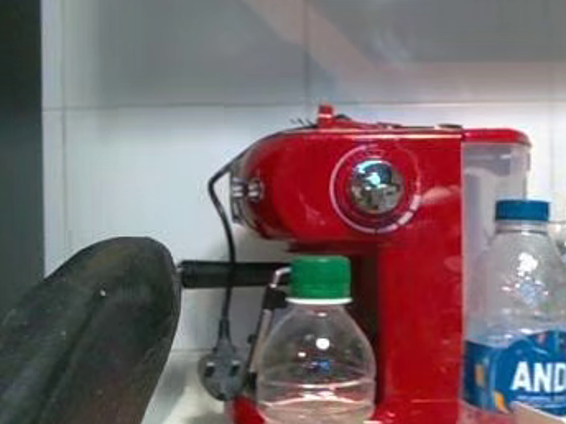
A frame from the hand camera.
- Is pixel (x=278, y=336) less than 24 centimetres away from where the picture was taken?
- no
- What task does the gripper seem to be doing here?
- It seems to be approaching the items by the coffee machine, perhaps to pick up a bottle.
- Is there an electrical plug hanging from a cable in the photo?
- Yes, there is.
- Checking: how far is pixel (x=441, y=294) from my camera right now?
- Maybe 54.2 centimetres.
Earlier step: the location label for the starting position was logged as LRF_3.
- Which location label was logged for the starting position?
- The starting position was logged as LRF_3.
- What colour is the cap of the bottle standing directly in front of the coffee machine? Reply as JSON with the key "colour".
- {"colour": "green"}
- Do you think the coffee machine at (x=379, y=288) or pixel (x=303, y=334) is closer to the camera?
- Pixel (x=303, y=334) is nearer.
